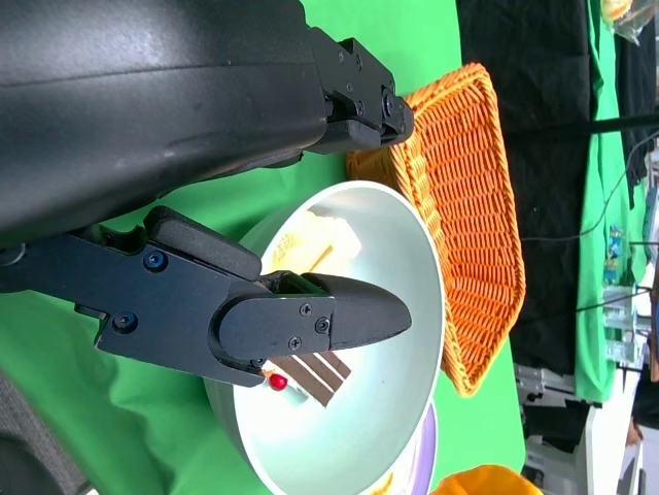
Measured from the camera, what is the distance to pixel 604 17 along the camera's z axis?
0.765 m

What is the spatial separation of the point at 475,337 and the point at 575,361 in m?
0.686

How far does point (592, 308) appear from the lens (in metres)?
0.902

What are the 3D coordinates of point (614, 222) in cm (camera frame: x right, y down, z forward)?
(64.2, -6.1, 92.3)

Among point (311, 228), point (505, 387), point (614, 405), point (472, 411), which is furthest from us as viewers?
point (614, 405)

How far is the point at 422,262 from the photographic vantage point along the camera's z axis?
33.3 cm

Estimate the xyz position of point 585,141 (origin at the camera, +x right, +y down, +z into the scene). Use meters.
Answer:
(0.483, -0.207, 0.777)

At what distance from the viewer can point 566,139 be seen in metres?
0.785

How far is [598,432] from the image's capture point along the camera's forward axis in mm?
1102

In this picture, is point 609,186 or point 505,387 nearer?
point 505,387

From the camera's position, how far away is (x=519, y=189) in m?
0.878

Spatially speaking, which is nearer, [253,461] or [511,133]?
[253,461]

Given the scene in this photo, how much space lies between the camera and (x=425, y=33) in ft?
1.535

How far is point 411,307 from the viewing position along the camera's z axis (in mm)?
348

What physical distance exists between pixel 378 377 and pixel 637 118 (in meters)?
0.695

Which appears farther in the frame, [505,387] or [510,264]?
[505,387]

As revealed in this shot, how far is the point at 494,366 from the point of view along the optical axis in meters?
0.662

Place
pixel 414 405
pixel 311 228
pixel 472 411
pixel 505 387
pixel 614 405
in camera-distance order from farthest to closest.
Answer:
pixel 614 405 → pixel 505 387 → pixel 472 411 → pixel 414 405 → pixel 311 228

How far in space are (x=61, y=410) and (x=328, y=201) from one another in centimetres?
20.4

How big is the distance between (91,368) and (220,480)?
0.128 meters

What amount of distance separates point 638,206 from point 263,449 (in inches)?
49.54

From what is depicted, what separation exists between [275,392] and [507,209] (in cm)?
32.6

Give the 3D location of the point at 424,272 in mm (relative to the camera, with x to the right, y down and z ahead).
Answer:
(73, 20, 336)
